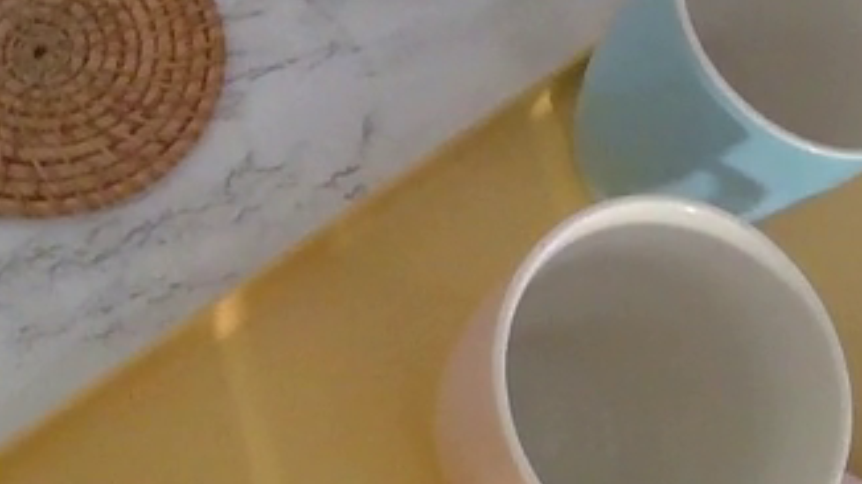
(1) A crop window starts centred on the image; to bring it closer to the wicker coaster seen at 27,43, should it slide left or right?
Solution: left
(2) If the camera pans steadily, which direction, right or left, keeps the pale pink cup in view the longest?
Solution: right
